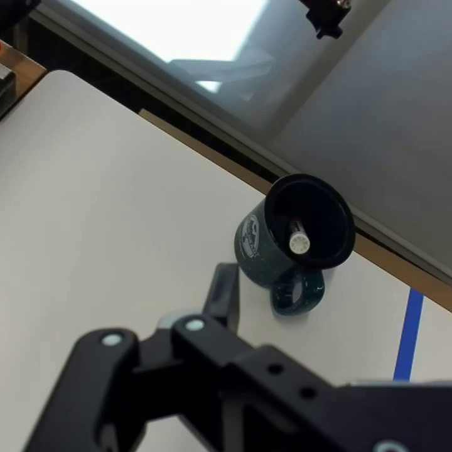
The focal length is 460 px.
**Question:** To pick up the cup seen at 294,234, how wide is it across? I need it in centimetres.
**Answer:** I'd say 12.7 cm.

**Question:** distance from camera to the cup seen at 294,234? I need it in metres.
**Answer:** 0.422 m or so.

